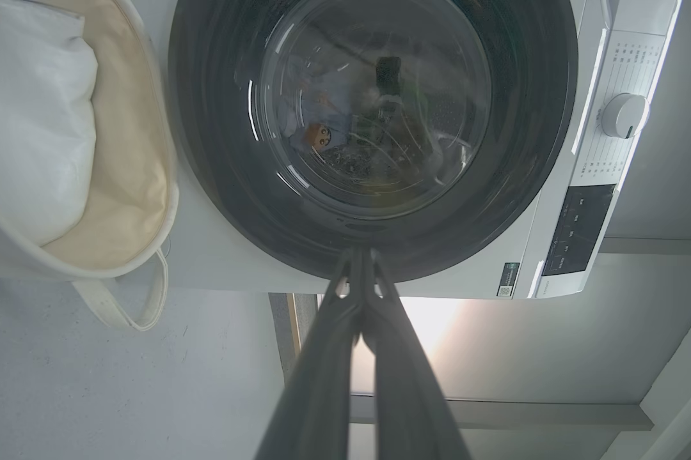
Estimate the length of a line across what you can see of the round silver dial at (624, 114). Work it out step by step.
Real size ≈ 6.3 cm
Edges: (620, 137), (629, 93)
Size in pixels = sqrt((629 - 620)^2 + (137 - 93)^2) = 45 px
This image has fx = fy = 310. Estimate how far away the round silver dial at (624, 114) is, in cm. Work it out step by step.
Distance = focal length * real size / size in pixels = 310 * 6.3 / 45 = 43.4 cm
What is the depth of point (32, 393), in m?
0.44
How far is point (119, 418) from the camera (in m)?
0.61
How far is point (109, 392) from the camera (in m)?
0.59
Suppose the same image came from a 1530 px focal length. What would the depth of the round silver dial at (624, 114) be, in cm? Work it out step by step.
Distance = focal length * real size / size in pixels = 1530 * 6.3 / 45 = 214.2 cm
